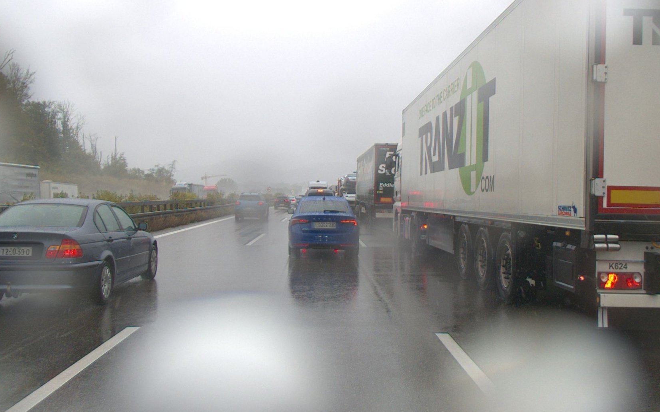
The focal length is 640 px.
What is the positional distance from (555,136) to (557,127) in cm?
14

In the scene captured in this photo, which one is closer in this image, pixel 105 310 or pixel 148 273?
pixel 105 310

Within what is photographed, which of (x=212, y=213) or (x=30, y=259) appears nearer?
(x=30, y=259)

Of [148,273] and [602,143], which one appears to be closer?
[602,143]

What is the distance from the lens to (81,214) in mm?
7725

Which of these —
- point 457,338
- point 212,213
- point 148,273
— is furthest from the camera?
point 212,213

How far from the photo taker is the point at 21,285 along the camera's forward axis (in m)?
7.56

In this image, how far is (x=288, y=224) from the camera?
589 inches

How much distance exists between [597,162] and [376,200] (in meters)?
24.8

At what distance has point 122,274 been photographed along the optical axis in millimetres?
7886

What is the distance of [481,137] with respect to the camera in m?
10.4

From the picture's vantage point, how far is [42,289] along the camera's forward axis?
7586mm

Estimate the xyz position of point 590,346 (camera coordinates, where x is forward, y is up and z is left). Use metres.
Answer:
(5.79, -1.21, -2.34)

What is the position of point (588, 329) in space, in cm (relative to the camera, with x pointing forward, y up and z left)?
(608, -111, -244)

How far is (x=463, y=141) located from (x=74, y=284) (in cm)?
703

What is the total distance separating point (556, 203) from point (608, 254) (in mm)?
667

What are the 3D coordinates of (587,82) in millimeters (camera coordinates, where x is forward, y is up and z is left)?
(6120, 1121, -2461)

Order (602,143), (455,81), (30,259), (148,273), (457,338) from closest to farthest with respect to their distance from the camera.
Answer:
(602,143), (457,338), (30,259), (148,273), (455,81)

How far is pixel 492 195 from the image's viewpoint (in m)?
9.74

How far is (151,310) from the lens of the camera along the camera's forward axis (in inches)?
331

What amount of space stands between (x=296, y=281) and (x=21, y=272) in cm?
801

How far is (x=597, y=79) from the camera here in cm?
576

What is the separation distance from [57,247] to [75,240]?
0.21 meters
